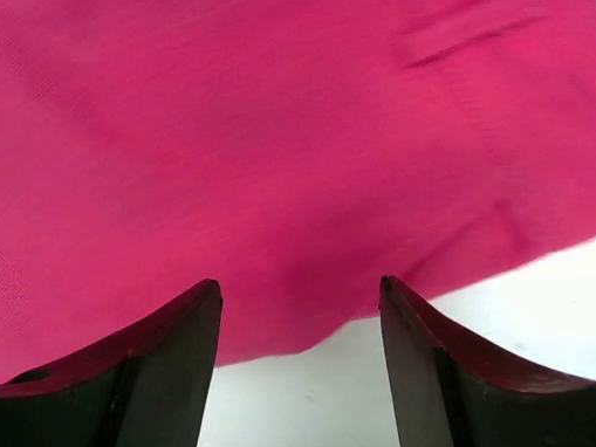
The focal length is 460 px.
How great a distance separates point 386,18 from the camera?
18.2 centimetres

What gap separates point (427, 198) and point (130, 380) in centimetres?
15.6

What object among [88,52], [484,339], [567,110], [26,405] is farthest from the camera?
[88,52]

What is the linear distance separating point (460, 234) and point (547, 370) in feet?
0.446

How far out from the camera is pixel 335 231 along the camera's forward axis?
21.7cm

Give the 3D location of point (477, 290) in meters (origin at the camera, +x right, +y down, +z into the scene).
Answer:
(0.086, 0.032, 0.218)

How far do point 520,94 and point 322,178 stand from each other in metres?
0.089

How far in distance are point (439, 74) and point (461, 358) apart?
13.7 cm

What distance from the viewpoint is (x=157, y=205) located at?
0.225 metres

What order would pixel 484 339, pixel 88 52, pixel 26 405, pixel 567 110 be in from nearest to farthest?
pixel 26 405 → pixel 484 339 → pixel 567 110 → pixel 88 52

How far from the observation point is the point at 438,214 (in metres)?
0.204

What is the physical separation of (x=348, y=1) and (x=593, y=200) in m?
0.132

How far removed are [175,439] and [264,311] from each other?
13.5 centimetres

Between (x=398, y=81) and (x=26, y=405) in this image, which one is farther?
(x=398, y=81)

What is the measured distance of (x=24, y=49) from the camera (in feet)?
0.692

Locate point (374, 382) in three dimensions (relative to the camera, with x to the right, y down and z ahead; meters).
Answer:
(0.042, 0.086, 0.249)

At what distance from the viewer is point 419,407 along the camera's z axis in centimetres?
9.2

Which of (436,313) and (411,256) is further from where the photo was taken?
(411,256)

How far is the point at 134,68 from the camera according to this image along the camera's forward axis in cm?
20.7

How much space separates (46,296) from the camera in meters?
0.250

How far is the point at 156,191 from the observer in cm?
22.3

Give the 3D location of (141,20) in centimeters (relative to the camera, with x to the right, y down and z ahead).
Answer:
(-6.7, -8.7, 20.0)

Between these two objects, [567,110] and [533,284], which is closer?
[567,110]
